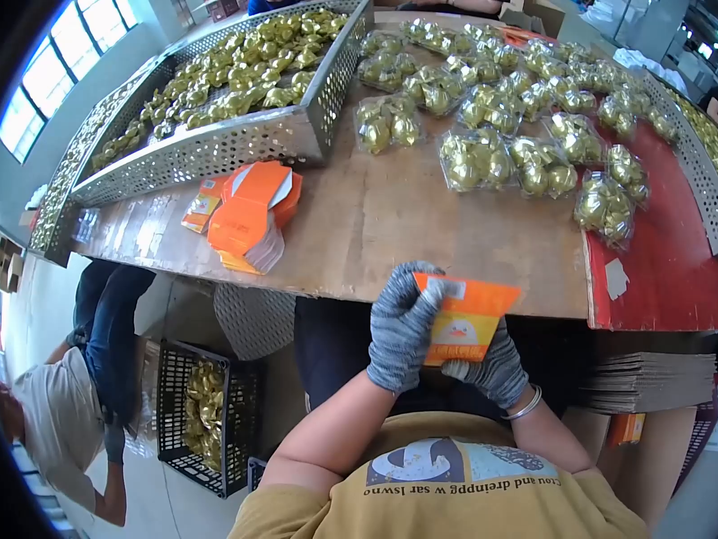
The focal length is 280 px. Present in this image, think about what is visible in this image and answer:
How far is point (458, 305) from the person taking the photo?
27.0 centimetres

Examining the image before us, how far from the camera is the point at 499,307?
26.4 centimetres

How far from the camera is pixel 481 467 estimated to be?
0.663 ft

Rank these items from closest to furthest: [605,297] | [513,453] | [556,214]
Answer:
[513,453], [605,297], [556,214]

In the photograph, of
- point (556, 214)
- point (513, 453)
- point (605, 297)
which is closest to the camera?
point (513, 453)

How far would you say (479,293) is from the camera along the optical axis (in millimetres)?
266

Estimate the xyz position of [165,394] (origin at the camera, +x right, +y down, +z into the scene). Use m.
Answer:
(-0.653, 0.394, 0.675)

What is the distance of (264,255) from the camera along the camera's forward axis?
42.5cm

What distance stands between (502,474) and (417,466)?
8.5cm

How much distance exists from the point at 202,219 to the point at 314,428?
429 millimetres

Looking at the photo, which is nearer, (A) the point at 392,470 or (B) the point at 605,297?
(A) the point at 392,470

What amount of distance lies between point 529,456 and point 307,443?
0.261 meters

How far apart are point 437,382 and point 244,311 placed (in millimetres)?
683

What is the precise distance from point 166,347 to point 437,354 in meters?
0.845

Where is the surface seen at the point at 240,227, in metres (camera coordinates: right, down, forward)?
(-0.187, -0.065, 0.407)

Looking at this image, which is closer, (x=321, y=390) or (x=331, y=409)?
(x=331, y=409)

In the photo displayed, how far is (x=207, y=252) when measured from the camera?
47.0cm

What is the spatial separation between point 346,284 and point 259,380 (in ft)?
2.066

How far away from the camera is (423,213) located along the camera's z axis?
422mm

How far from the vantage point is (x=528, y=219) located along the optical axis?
395 mm

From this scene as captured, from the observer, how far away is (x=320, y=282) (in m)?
0.414

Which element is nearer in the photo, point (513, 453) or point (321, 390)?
point (513, 453)

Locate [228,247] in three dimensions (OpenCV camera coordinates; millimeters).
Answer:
(-206, -35, 402)
